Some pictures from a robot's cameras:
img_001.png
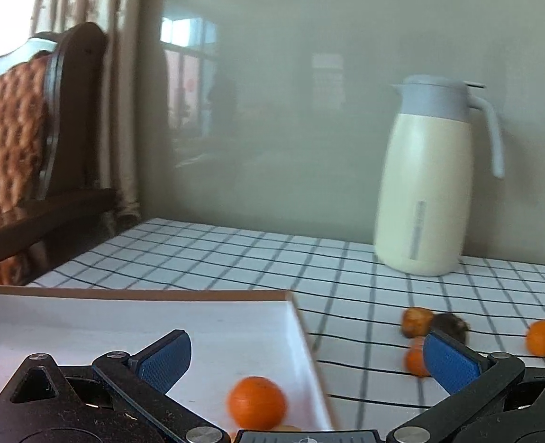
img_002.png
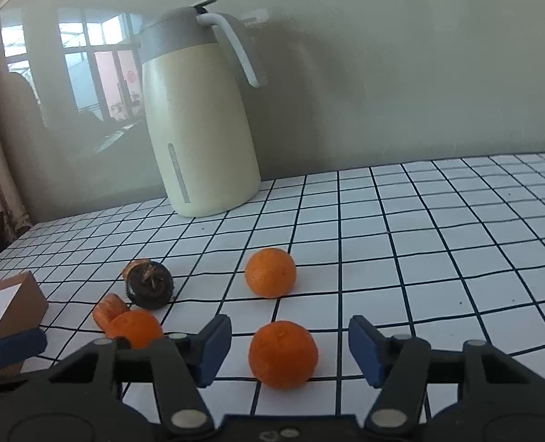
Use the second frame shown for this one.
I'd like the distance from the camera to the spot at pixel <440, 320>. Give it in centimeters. 19.3
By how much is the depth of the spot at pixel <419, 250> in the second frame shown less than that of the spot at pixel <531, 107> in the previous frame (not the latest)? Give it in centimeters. 18.8
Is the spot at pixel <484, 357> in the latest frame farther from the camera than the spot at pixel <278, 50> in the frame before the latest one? no
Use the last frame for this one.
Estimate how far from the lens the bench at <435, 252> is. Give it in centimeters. 25.9
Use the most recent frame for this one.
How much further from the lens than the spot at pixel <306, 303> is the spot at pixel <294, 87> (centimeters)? 23.3
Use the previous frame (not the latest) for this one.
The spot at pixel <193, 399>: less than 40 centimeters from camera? yes
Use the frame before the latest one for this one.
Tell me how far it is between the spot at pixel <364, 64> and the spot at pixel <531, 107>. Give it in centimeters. 29.4
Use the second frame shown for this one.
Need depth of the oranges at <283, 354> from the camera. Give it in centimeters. 16.0
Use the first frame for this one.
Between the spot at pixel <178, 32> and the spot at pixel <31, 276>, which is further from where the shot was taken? spot at pixel <178, 32>
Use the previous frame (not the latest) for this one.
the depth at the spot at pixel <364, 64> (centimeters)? 53.0
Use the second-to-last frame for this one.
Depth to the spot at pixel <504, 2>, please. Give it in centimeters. 42.2
